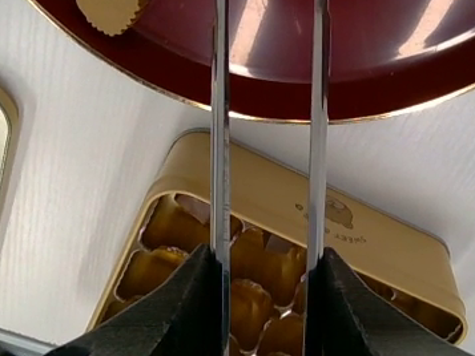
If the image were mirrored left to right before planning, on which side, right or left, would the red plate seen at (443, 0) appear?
left
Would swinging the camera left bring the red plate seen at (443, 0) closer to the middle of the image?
no
